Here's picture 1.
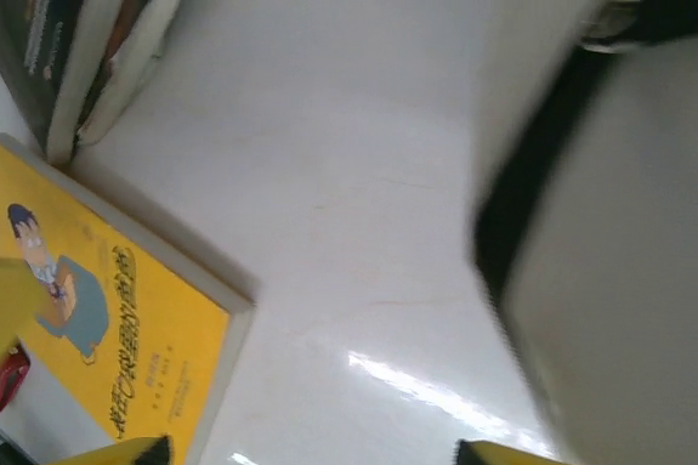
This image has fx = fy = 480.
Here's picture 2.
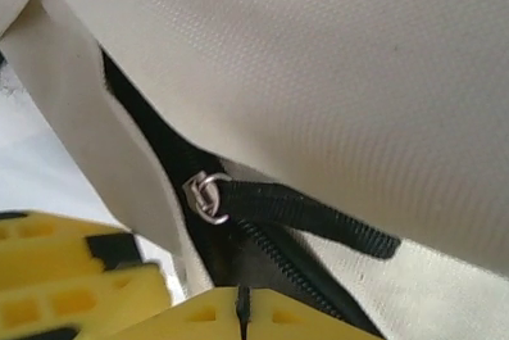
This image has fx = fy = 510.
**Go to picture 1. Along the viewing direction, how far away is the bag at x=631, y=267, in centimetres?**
About 13.6cm.

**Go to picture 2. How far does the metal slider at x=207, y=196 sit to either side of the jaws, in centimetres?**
It's 1.1cm to the left.

